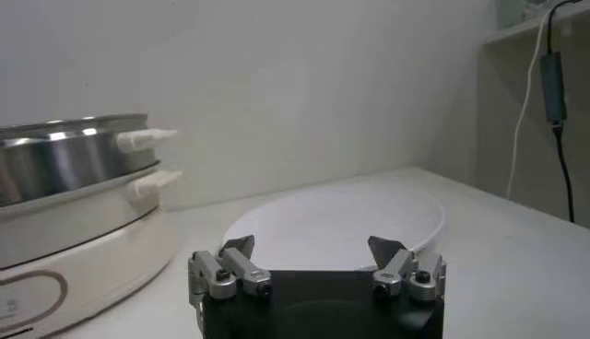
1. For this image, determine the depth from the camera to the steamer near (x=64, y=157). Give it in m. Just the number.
0.317
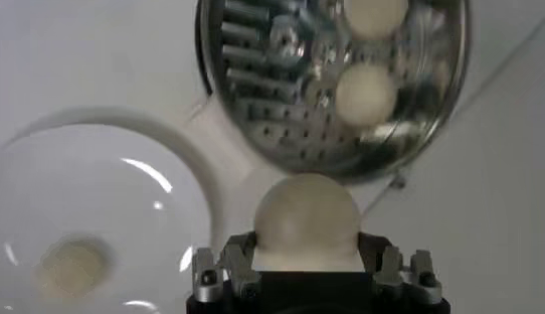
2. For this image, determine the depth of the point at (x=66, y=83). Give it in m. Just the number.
0.457
